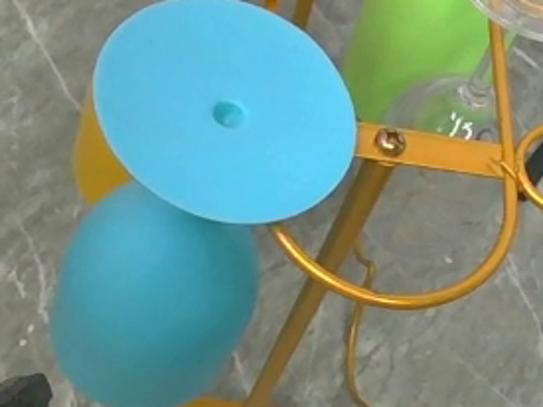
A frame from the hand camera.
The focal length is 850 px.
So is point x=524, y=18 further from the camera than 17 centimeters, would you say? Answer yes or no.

yes

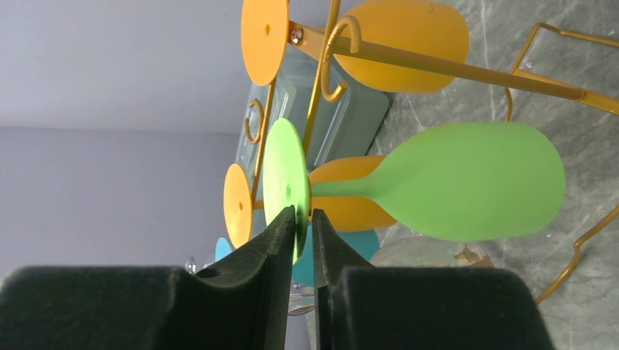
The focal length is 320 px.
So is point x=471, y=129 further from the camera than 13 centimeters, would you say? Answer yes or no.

yes

